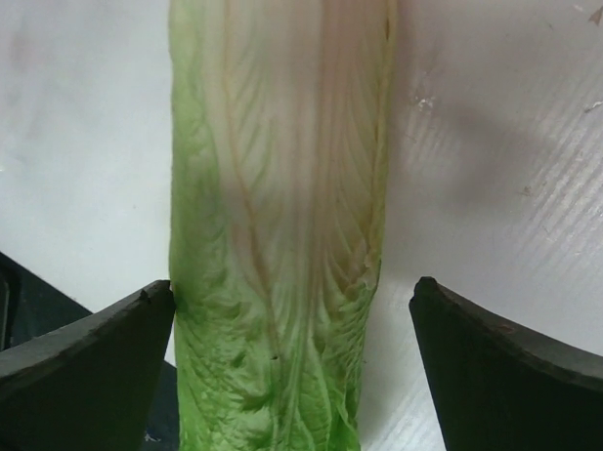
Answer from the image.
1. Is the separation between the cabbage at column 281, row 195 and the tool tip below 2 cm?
no
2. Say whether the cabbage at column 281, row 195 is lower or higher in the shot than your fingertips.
higher
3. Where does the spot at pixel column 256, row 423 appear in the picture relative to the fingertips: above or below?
below
